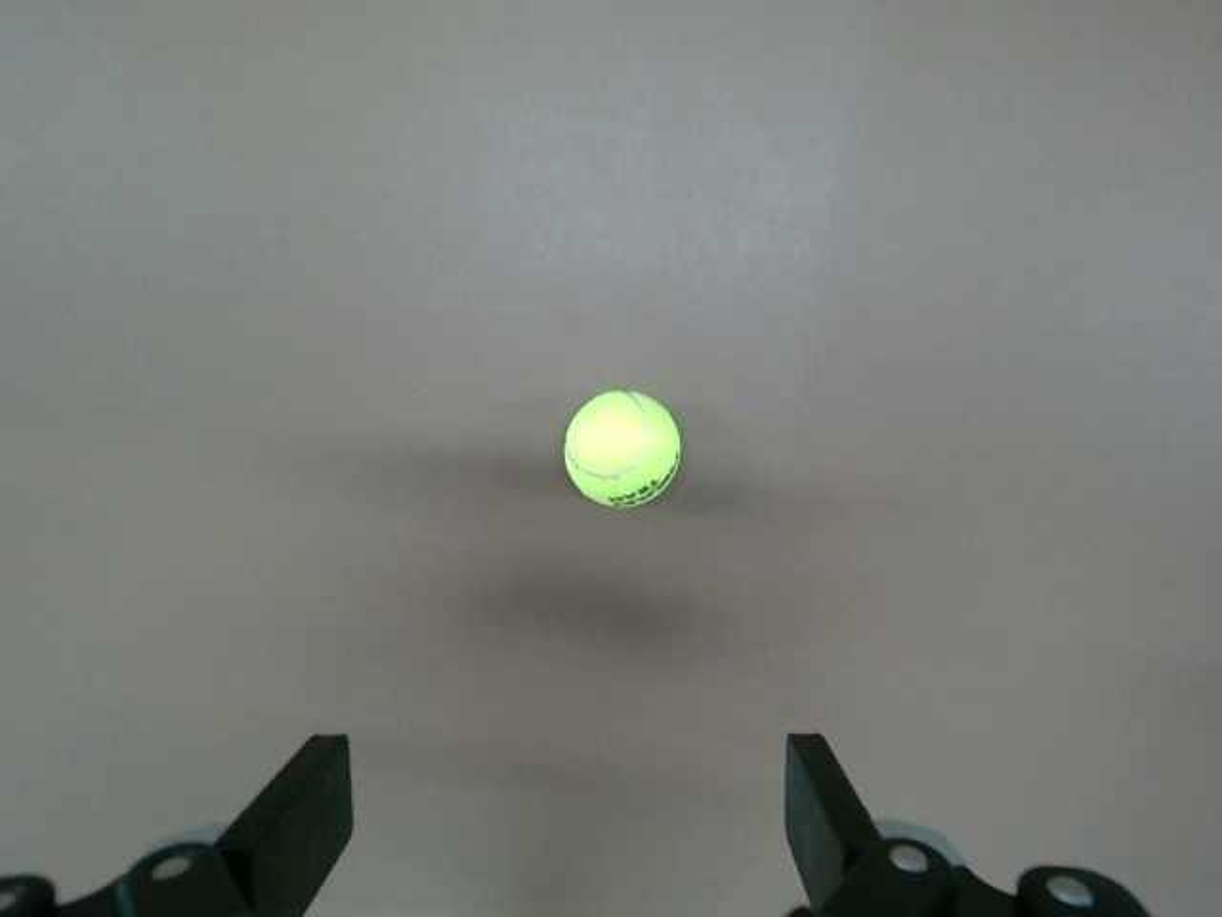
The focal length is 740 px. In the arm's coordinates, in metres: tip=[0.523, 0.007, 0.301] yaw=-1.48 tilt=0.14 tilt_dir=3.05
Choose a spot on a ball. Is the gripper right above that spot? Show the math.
Ball: at (621, 451)
Spot straight below the gripper: (609, 479)
Offset right in the picture ~ 0.008 m
Offset up in the picture ~ 0.016 m
Picture right, in the arm's axes = (cos(yaw), sin(yaw)) = (cos(-1.48), sin(-1.48)) = (0.091, -0.996)
Picture up, in the arm's axes = (-sin(yaw), cos(yaw)) = (0.996, 0.091)
Move = offset right * picture right + offset up * picture up = 0.008 * (0.091, -0.996) + 0.016 * (0.996, 0.091) = (0.017, -0.007) m
New position = tip + move = (0.523, 0.007) + (0.017, -0.007) = (0.540, 0.000) m
Distance to move = sqrt(0.017**2 + (-0.007)**2) = 0.018 m
Lined up (within 0.02 m)? 0.018 < 0.02, so yes
